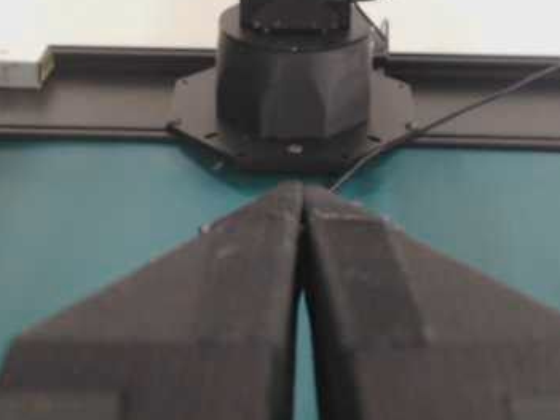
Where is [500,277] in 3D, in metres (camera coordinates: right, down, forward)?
(0.134, 0.041, 0.624)

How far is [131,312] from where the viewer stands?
0.103 metres

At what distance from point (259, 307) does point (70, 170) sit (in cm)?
62.9

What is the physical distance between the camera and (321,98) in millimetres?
725

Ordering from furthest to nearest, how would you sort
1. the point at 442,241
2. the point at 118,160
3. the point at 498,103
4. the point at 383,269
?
1. the point at 498,103
2. the point at 118,160
3. the point at 442,241
4. the point at 383,269

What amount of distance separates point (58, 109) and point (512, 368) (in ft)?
2.456

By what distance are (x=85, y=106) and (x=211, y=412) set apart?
2.437 feet

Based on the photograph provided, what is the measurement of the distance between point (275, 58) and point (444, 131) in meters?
0.158

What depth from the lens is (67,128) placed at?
0.764 meters

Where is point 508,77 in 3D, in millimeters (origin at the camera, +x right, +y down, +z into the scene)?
(196, -114, 874)

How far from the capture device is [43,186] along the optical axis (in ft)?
2.296

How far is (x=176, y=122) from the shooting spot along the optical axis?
2.480ft

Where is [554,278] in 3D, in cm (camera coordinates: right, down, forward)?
(16.7, 4.2, 62.3)

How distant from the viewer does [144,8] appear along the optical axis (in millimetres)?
1200

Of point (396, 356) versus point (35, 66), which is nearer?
point (396, 356)

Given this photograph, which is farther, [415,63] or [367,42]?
[415,63]

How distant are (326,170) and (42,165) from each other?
0.203 metres

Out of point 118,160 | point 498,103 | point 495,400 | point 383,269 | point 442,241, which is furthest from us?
point 498,103

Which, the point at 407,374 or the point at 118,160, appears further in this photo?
the point at 118,160

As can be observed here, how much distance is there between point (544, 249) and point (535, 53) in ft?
1.066

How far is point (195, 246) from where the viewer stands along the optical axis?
12.8 centimetres

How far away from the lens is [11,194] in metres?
0.691

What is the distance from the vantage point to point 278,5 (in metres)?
0.721
